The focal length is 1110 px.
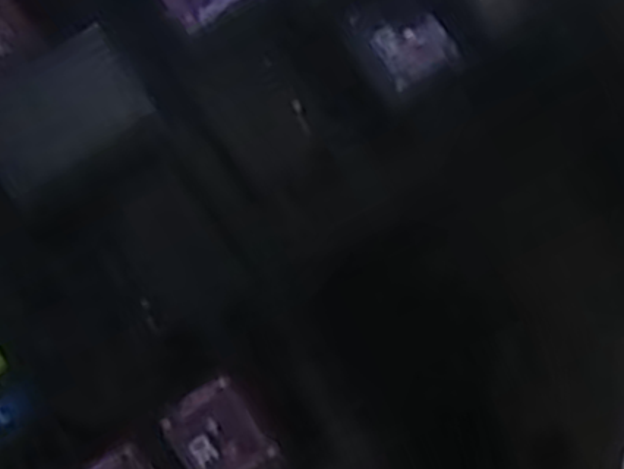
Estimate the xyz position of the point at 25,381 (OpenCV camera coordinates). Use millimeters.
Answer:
(-41, 21, 160)

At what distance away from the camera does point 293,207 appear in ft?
0.572

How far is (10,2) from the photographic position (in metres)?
0.166

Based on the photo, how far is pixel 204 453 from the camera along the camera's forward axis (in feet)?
0.518

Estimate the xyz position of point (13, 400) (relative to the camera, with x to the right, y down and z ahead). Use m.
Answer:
(-0.042, 0.023, 0.159)

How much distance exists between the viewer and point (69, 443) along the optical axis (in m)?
0.158

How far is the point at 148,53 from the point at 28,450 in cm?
6.0

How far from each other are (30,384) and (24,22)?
0.053 metres

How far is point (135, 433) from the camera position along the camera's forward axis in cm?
15.9

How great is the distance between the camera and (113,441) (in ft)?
0.519

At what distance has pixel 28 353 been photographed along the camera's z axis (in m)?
0.161

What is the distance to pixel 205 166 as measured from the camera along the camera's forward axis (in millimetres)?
171

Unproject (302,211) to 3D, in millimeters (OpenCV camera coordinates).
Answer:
(-1, -4, 175)

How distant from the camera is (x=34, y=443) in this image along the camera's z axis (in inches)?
6.21
